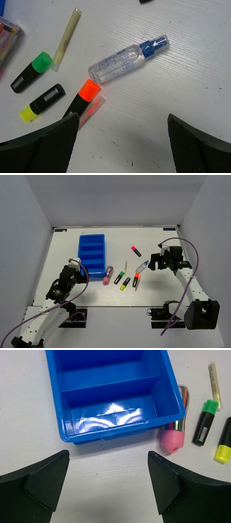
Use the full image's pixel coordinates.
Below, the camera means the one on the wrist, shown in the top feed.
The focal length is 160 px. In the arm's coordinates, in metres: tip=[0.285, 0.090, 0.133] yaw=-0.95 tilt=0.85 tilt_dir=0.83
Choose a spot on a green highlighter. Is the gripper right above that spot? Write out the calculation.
Green highlighter: at (30, 72)
Where the gripper would land: (142, 105)
Offset right in the image ≈ -0.212 m
Offset up in the image ≈ 0.056 m
Image right, in the arm's axes = (cos(yaw), sin(yaw)) = (cos(-0.95), sin(-0.95)) = (0.582, -0.813)
Image up, in the arm's axes = (-sin(yaw), cos(yaw)) = (0.813, 0.582)
Move = offset right * image right + offset up * image up = -0.212 * (0.582, -0.813) + 0.056 * (0.813, 0.582) = (-0.078, 0.205) m
New position = tip + move = (0.285, 0.090) + (-0.078, 0.205) = (0.207, 0.295) m
Distance to move = sqrt((-0.078)^2 + 0.205^2) = 0.219 m
Lined up (within 0.02 m)? 0.219 >= 0.02, so no
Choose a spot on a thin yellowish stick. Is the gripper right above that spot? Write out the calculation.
Thin yellowish stick: at (65, 38)
Where the gripper would land: (142, 105)
Offset right in the image ≈ -0.139 m
Offset up in the image ≈ 0.115 m
Image right, in the arm's axes = (cos(yaw), sin(yaw)) = (cos(-0.95), sin(-0.95)) = (0.582, -0.813)
Image up, in the arm's axes = (-sin(yaw), cos(yaw)) = (0.813, 0.582)
Move = offset right * image right + offset up * image up = -0.139 * (0.582, -0.813) + 0.115 * (0.813, 0.582) = (0.013, 0.180) m
New position = tip + move = (0.285, 0.090) + (0.013, 0.180) = (0.298, 0.270) m
Distance to move = sqrt(0.013^2 + 0.180^2) = 0.180 m
Lined up (within 0.02 m)? 0.180 >= 0.02, so no
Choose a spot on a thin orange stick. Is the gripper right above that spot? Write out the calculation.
Thin orange stick: at (92, 109)
Where the gripper would land: (142, 105)
Offset right in the image ≈ -0.090 m
Offset up in the image ≈ -0.011 m
Image right, in the arm's axes = (cos(yaw), sin(yaw)) = (cos(-0.95), sin(-0.95)) = (0.582, -0.813)
Image up, in the arm's axes = (-sin(yaw), cos(yaw)) = (0.813, 0.582)
Move = offset right * image right + offset up * image up = -0.090 * (0.582, -0.813) + (-0.011) * (0.813, 0.582) = (-0.061, 0.067) m
New position = tip + move = (0.285, 0.090) + (-0.061, 0.067) = (0.224, 0.157) m
Distance to move = sqrt((-0.061)^2 + 0.067^2) = 0.091 m
Lined up (within 0.02 m)? 0.091 >= 0.02, so no
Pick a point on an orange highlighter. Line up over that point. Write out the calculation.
Orange highlighter: at (83, 96)
Where the gripper would land: (142, 105)
Offset right in the image ≈ -0.102 m
Offset up in the image ≈ 0.012 m
Image right, in the arm's axes = (cos(yaw), sin(yaw)) = (cos(-0.95), sin(-0.95)) = (0.582, -0.813)
Image up, in the arm's axes = (-sin(yaw), cos(yaw)) = (0.813, 0.582)
Move = offset right * image right + offset up * image up = -0.102 * (0.582, -0.813) + 0.012 * (0.813, 0.582) = (-0.050, 0.090) m
New position = tip + move = (0.285, 0.090) + (-0.050, 0.090) = (0.235, 0.180) m
Distance to move = sqrt((-0.050)^2 + 0.090^2) = 0.103 m
Lined up to begin with (within 0.02 m)? 0.103 >= 0.02, so no
